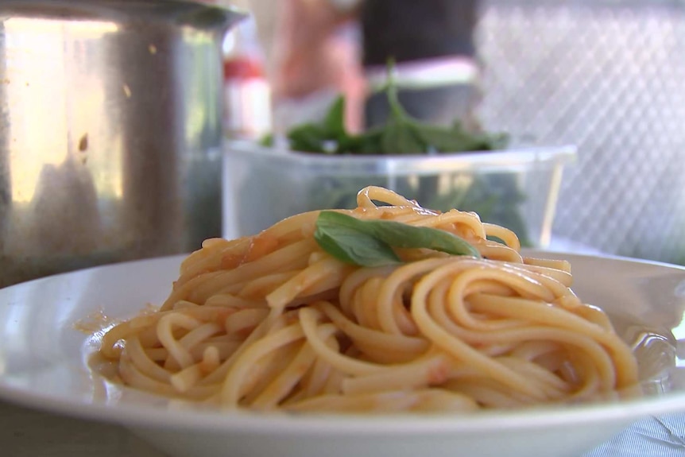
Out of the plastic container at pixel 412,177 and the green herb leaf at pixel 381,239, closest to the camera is the green herb leaf.
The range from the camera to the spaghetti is 12 inches.
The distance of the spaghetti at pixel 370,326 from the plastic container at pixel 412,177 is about 9 inches.
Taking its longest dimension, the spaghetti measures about 5 inches.
